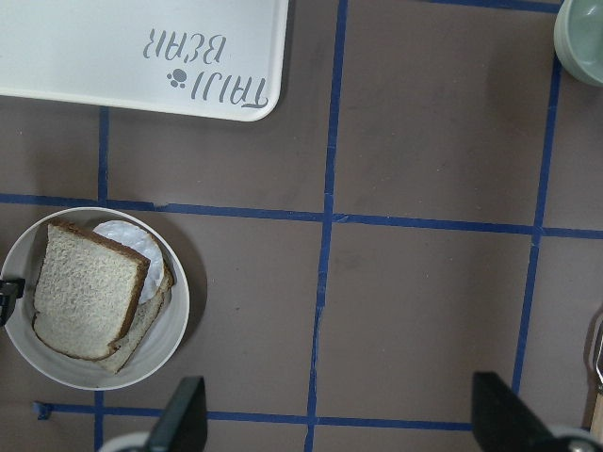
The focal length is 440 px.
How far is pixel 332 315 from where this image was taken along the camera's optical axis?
496 mm

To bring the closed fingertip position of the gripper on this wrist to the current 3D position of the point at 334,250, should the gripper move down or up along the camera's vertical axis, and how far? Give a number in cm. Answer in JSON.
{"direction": "up", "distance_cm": 3.0}

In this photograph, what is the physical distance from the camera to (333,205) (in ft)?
1.577

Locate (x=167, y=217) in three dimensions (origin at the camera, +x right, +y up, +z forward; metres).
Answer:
(-0.149, 0.010, 0.479)

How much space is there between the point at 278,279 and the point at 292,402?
0.483 feet

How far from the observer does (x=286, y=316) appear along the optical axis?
1.624 feet

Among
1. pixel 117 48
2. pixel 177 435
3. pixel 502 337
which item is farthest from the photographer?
pixel 502 337

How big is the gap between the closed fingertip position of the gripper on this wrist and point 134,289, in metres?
0.329

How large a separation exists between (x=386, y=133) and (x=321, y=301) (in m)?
0.199

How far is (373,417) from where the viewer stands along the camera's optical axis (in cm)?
51.3

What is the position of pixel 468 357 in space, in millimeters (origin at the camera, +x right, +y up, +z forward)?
(191, -152, 507)

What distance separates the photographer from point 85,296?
44.6cm

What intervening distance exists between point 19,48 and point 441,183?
46.6cm

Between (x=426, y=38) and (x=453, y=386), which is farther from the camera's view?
(x=453, y=386)

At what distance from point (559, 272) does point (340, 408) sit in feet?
0.967

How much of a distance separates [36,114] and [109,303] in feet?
0.706

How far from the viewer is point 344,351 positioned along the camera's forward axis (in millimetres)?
502

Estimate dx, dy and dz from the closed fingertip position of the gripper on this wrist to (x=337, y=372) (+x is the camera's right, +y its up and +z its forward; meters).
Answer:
(0.028, -0.111, 0.344)

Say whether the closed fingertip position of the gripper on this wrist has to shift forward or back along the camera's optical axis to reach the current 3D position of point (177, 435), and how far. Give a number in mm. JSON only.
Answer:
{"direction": "back", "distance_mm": 45}

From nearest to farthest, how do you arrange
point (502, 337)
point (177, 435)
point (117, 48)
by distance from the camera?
point (177, 435)
point (117, 48)
point (502, 337)

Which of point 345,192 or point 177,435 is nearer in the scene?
point 177,435

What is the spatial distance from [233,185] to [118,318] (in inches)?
7.10

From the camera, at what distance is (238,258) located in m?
0.486

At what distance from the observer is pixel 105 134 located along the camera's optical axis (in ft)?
1.526

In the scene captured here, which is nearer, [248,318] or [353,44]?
[353,44]

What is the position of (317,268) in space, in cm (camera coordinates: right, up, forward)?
(1.5, -4.8, 48.9)

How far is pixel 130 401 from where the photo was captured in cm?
50.5
